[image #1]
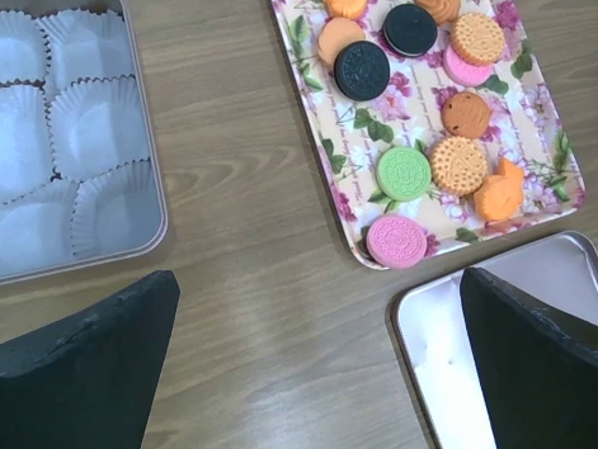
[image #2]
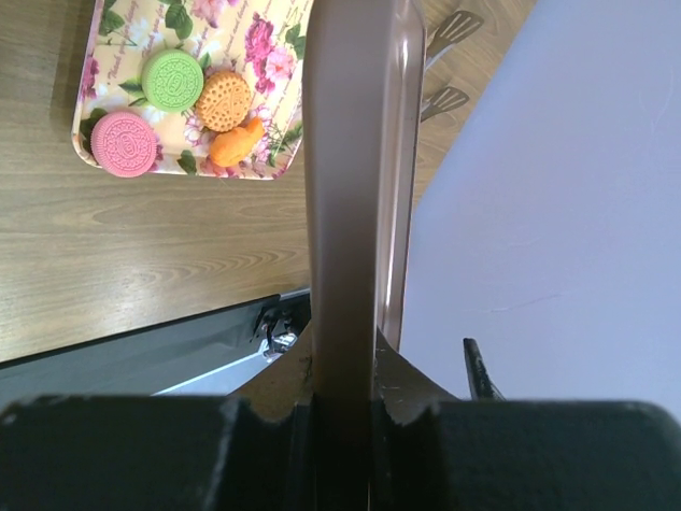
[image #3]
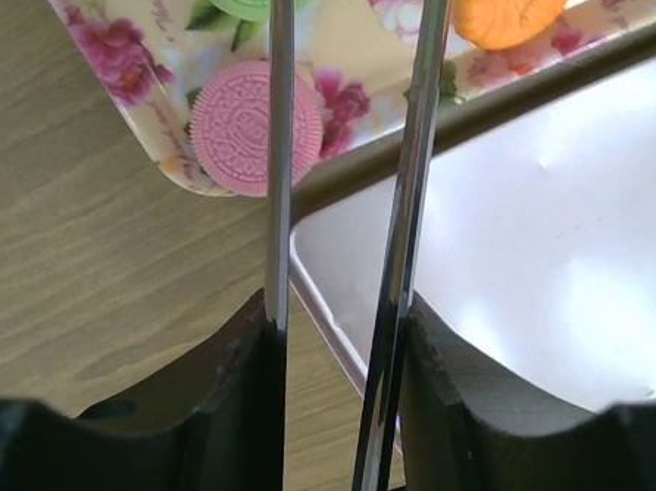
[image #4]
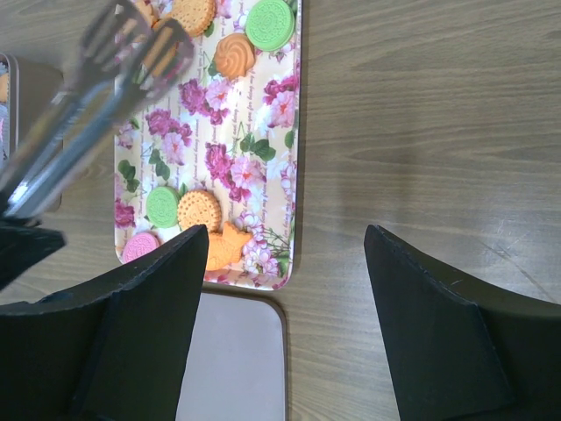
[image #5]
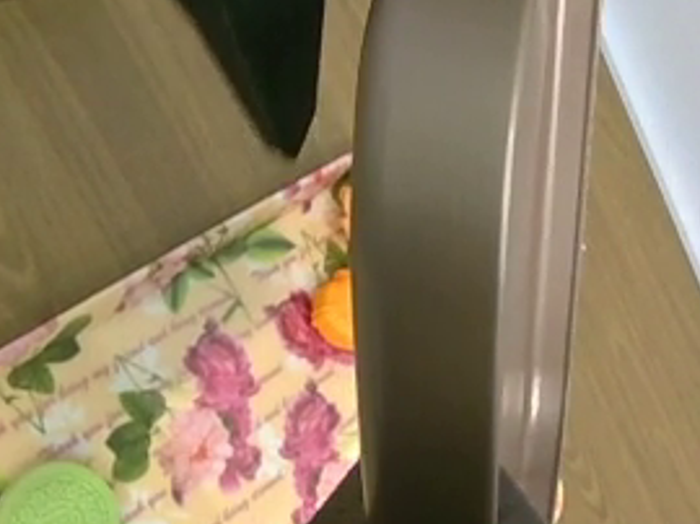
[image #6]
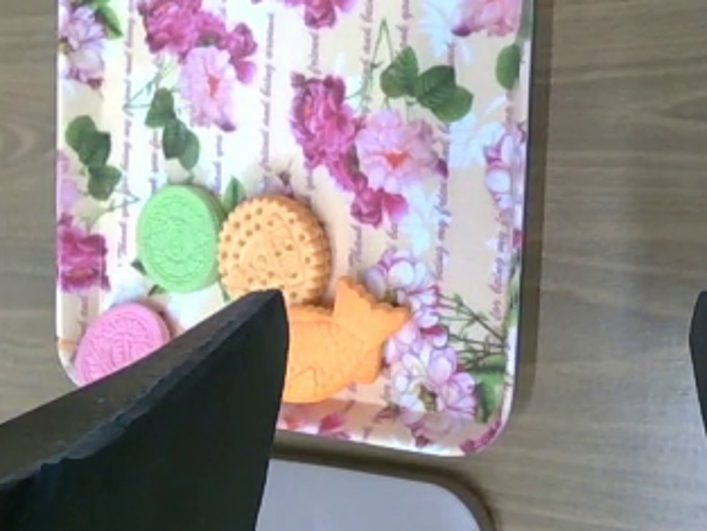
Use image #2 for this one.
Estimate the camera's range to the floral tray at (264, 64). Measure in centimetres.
35.6

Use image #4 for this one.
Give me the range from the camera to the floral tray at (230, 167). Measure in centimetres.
33.0

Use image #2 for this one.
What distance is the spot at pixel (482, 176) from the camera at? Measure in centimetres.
81.5

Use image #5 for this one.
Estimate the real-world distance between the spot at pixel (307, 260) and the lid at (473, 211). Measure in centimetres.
37.9

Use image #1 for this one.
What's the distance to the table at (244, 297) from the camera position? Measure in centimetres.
36.0

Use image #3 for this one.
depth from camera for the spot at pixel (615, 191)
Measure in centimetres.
21.7

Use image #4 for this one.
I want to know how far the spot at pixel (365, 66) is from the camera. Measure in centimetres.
28.1

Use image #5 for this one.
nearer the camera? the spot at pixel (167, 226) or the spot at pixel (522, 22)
spot at pixel (522, 22)

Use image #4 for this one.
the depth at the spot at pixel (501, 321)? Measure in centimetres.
6.0

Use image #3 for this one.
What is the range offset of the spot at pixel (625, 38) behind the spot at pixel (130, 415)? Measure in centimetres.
11.9

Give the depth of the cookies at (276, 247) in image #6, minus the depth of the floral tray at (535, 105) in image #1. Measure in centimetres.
-8.4

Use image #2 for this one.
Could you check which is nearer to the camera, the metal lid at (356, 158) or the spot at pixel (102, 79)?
metal lid at (356, 158)

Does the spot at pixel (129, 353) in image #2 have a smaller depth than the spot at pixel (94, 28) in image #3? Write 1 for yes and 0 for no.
0

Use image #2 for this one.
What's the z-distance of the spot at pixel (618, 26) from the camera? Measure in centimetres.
67.1

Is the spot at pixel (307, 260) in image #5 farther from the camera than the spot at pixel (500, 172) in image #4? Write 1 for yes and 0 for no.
1

